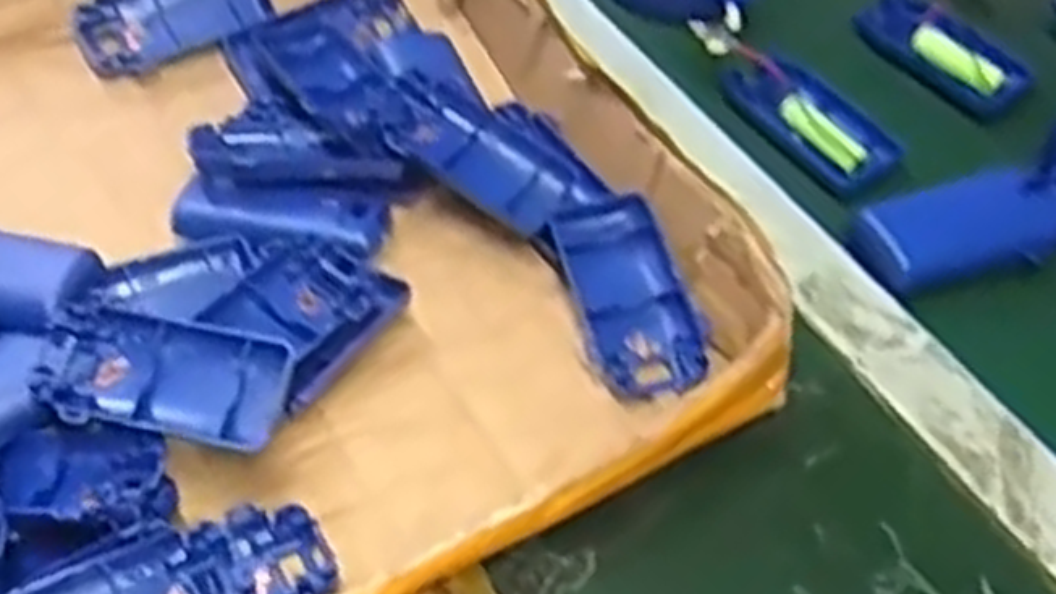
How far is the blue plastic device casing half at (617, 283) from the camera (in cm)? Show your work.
Edges: (601, 201), (665, 392)
Actual span ~ 8.5 cm
Apparent span = sqrt((665 - 601)**2 + (392 - 201)**2) = 201 px
Focal length ~ 1220 px
Distance from the camera = focal length * actual span / apparent span = 1220 * 8.5 / 201 = 51.6 cm
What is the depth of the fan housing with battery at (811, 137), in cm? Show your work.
Edges: (729, 68), (873, 185)
Actual span ~ 9.3 cm
Apparent span = sqrt((873 - 729)**2 + (185 - 68)**2) = 186 px
Distance from the camera = focal length * actual span / apparent span = 1220 * 9.3 / 186 = 61.0 cm
